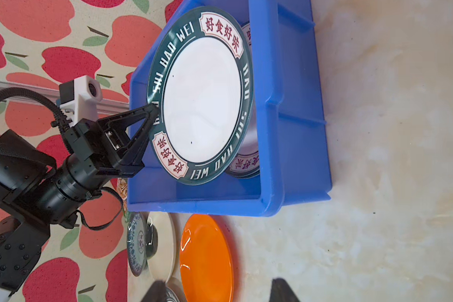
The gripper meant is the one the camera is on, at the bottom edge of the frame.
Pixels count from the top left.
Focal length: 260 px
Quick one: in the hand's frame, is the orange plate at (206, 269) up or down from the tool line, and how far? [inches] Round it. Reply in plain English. The up/down offset of the orange plate at (206, 269) from the tool axis, in the gripper frame, is 10 in down.
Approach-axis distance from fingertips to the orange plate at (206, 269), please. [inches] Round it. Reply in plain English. The approach depth from the fingertips to the orange plate at (206, 269) is about 9 in.
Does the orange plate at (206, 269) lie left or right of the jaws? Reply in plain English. The orange plate at (206, 269) is positioned to the gripper's left.
